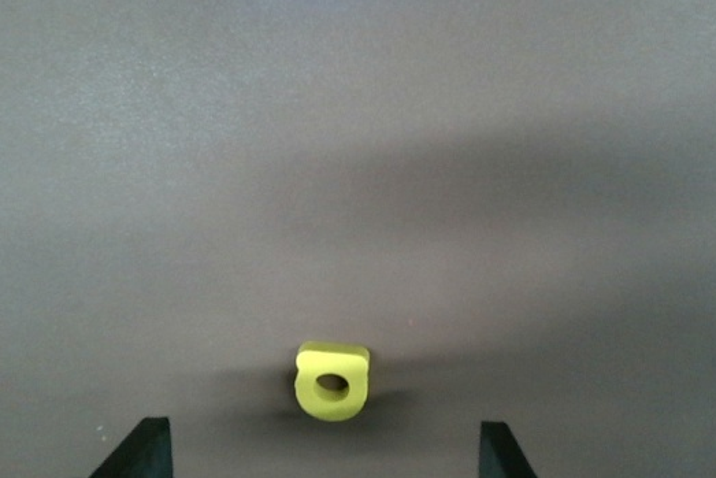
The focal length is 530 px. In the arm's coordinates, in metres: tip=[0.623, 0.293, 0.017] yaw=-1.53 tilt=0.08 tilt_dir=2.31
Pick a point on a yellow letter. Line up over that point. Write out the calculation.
Yellow letter: pixel (331, 382)
Going straight down, the gripper lands at: (335, 409)
Offset right in the picture ~ -0.002 m
Offset up in the picture ~ 0.007 m
Picture right, in the arm's axes = (cos(yaw), sin(yaw)) = (cos(-1.53), sin(-1.53)) = (0.041, -0.999)
Picture up, in the arm's axes = (-sin(yaw), cos(yaw)) = (0.999, 0.041)
Move = offset right * picture right + offset up * picture up = -0.002 * (0.041, -0.999) + 0.007 * (0.999, 0.041) = (0.007, 0.002) m
Target = tip + move = (0.623, 0.293) + (0.007, 0.002) = (0.630, 0.295) m
Distance to move = sqrt(0.007**2 + 0.002**2) = 0.007 m
Lined up to begin with (within 0.02 m)? 0.007 < 0.02, so yes
